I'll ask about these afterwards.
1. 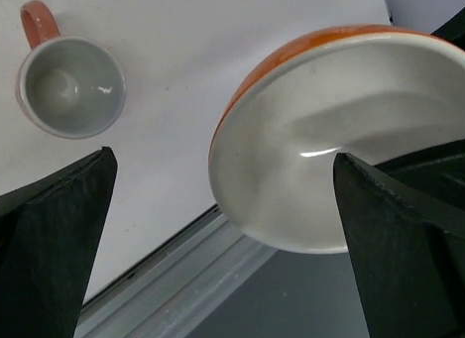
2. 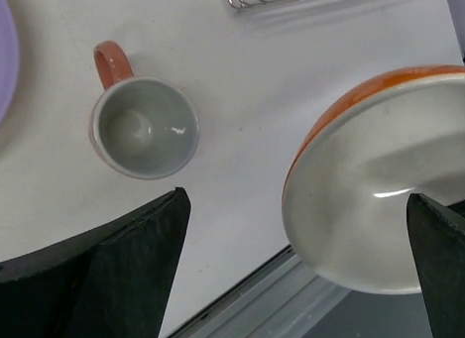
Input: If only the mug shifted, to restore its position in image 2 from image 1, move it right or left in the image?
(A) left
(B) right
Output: B
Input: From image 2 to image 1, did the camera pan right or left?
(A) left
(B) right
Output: B
